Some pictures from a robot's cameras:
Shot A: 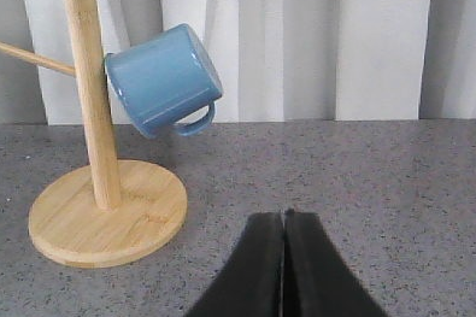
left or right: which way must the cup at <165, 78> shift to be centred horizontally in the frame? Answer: Right.
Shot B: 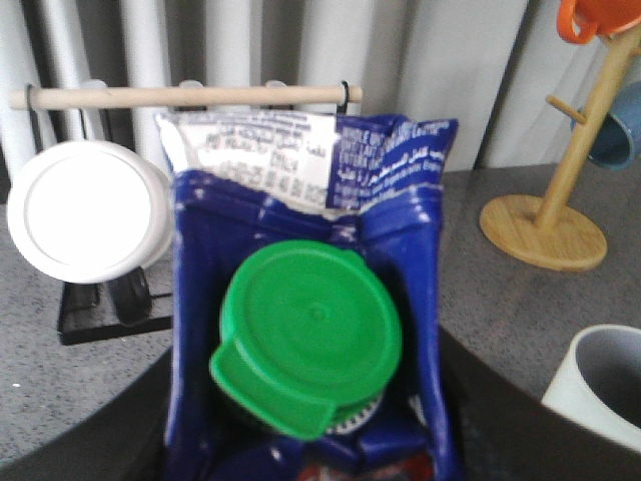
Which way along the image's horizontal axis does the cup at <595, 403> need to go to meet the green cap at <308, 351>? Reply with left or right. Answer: Left.
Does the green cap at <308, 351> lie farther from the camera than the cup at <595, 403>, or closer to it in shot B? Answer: Closer.
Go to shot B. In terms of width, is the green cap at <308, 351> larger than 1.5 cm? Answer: Yes.
